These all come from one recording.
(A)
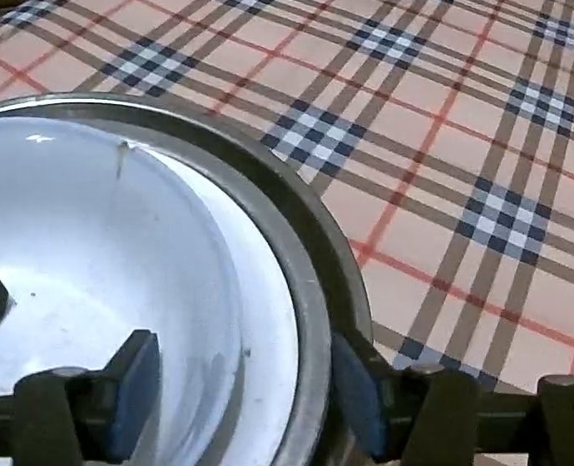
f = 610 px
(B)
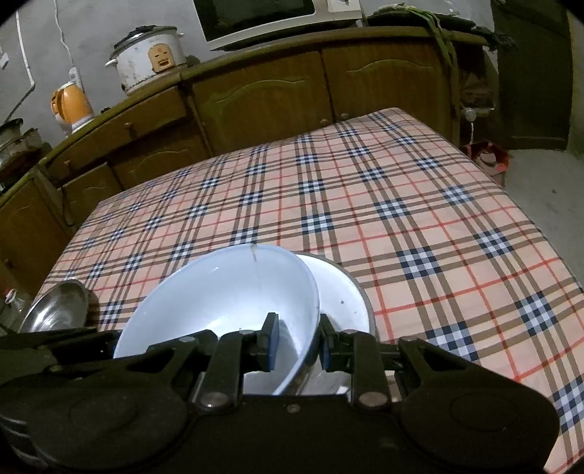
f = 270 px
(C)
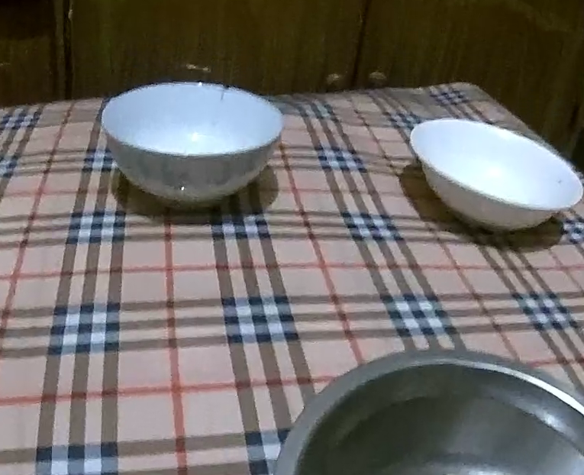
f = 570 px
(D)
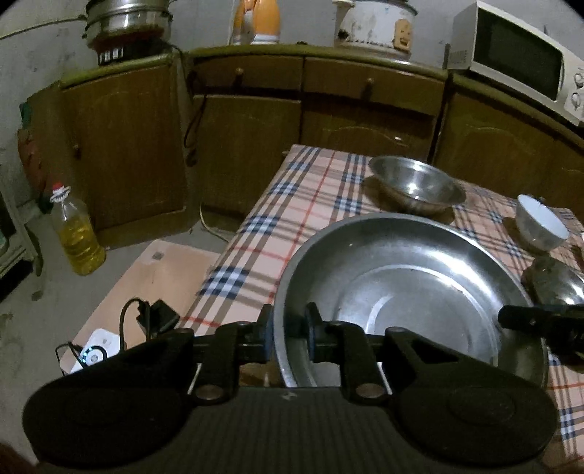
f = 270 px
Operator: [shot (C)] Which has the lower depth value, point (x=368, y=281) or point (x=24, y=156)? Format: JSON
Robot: {"estimate": "point (x=368, y=281)"}
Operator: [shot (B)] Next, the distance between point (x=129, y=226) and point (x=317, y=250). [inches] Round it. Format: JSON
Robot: {"estimate_in": 16}
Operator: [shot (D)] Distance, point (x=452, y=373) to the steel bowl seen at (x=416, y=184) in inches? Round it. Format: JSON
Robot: {"estimate_in": 18}
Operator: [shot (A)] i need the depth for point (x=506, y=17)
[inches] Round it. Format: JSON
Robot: {"estimate_in": 16}
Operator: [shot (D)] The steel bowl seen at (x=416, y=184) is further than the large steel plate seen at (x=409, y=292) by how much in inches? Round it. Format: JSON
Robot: {"estimate_in": 9}
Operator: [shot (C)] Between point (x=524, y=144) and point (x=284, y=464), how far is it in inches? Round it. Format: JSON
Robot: {"estimate_in": 16}
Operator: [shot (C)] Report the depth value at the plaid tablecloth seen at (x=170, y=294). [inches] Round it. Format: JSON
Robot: {"estimate_in": 13}
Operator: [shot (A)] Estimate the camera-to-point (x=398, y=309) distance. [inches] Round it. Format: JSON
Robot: {"estimate_in": 10}
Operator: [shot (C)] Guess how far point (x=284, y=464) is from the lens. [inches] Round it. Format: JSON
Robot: {"estimate_in": 8}
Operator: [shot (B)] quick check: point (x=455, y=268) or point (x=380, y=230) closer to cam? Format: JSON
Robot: {"estimate": "point (x=455, y=268)"}
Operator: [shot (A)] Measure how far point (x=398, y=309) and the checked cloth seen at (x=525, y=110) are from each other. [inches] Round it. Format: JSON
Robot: {"estimate_in": 6}
